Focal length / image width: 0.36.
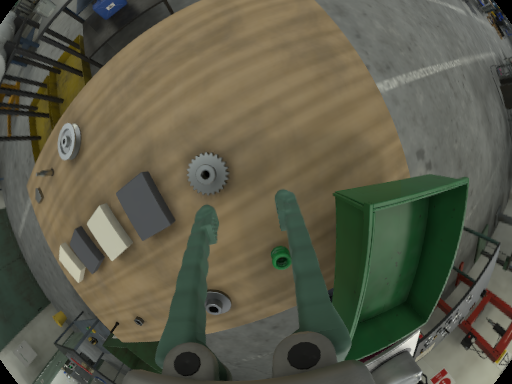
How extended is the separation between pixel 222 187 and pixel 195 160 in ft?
0.231

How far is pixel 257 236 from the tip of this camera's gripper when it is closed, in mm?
206

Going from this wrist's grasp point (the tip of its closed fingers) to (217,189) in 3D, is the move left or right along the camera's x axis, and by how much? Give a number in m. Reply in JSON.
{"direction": "left", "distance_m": 0.061}

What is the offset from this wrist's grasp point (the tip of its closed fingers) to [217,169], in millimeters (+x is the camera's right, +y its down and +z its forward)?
(-60, -57, 151)

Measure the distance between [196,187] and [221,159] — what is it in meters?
0.070

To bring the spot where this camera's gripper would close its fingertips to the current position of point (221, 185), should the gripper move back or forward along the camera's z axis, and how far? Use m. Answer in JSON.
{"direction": "forward", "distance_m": 0.156}

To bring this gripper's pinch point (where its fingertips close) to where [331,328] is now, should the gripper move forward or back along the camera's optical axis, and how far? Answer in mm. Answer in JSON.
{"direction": "back", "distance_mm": 129}

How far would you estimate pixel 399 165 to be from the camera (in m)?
0.343

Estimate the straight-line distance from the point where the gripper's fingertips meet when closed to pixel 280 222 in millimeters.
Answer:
45

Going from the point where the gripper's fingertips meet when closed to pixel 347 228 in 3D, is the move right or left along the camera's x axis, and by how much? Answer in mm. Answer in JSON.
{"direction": "right", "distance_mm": 134}

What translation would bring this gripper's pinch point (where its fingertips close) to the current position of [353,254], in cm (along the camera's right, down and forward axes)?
(13.9, 6.6, 3.9)

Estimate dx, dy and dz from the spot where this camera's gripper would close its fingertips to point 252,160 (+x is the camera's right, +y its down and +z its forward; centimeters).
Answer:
(0.3, -7.5, 16.5)

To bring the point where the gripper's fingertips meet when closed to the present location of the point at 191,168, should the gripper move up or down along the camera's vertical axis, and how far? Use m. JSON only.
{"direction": "up", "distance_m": 0.060}

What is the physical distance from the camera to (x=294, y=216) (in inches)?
4.87

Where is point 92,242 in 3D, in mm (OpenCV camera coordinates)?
(-461, 142, 361)

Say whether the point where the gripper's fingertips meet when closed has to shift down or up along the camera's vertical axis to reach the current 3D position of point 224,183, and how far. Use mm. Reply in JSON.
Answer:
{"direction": "up", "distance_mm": 32}

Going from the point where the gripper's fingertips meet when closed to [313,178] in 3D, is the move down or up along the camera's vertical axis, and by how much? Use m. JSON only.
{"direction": "up", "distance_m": 0.043}

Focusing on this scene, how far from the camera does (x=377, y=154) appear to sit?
0.338 meters

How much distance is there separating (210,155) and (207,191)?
6.6 centimetres

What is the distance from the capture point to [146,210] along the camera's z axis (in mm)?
320
